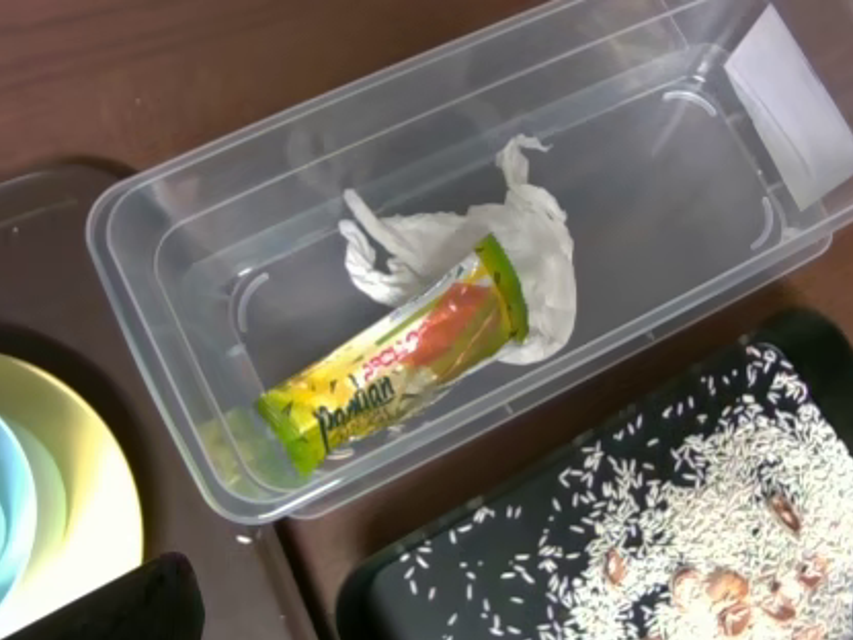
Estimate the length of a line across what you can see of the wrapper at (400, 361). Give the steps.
Physical size ≈ 13.1 cm
Opposite edges: (283, 444), (516, 280)
Size in the image = √((516 − 283)² + (444 − 280)²) = 285 px
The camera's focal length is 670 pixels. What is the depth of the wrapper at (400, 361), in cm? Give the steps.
Distance from the camera = focal length × physical size ÷ size in the image = 670 × 13.1 ÷ 285 = 30.8 cm
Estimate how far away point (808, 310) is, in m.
0.361
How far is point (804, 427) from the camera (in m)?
0.350
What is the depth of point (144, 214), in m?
0.243
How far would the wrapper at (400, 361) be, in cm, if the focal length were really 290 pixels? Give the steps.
Distance from the camera = focal length × physical size ÷ size in the image = 290 × 13.1 ÷ 285 = 13.3 cm
